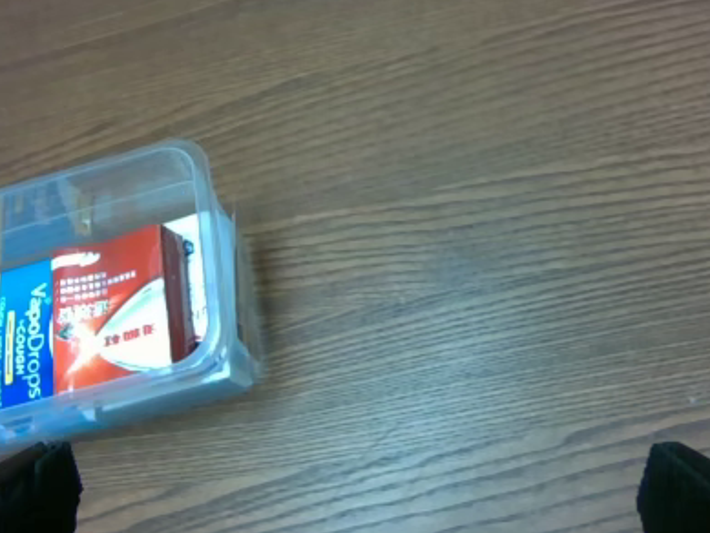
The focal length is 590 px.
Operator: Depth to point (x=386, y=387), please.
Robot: Roughly 0.355 m from the viewpoint.
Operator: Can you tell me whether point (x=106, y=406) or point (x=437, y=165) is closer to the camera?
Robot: That's point (x=106, y=406).
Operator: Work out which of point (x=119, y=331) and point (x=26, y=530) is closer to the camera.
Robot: It looks like point (x=26, y=530) is nearer.
